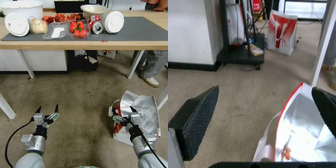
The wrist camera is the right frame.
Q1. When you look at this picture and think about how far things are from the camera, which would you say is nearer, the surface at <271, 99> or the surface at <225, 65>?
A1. surface at <271, 99>

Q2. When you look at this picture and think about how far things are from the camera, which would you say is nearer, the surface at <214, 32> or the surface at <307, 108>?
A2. surface at <307, 108>

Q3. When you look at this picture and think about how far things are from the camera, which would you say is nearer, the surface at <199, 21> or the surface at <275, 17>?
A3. surface at <199, 21>

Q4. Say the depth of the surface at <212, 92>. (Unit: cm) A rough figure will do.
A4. 10

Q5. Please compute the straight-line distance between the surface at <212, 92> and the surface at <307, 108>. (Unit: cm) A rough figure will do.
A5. 31

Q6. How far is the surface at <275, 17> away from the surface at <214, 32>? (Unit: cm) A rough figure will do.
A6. 65

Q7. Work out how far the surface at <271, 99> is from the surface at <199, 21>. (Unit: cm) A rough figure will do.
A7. 65

